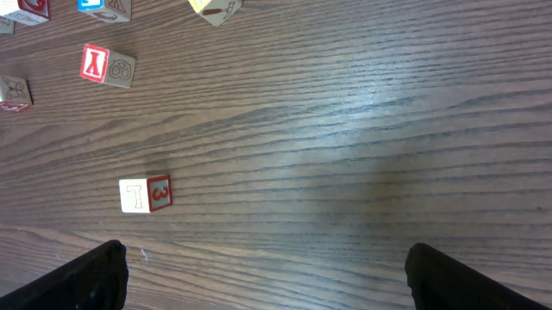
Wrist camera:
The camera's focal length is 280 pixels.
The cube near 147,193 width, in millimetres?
I'd say 29 millimetres.
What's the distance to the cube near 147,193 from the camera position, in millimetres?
It's roughly 234 millimetres from the lens.
